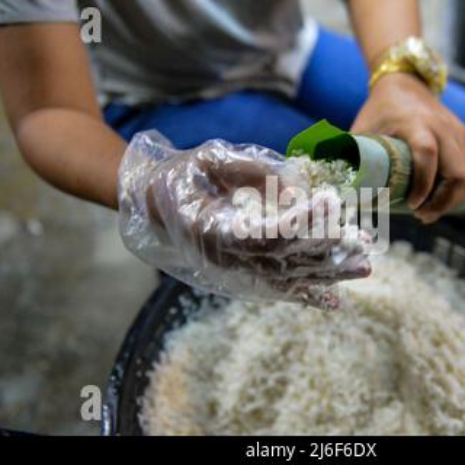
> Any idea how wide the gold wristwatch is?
1.3 inches
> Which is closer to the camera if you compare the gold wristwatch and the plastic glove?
the plastic glove
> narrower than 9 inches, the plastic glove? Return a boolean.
true
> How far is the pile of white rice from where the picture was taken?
38.2 inches
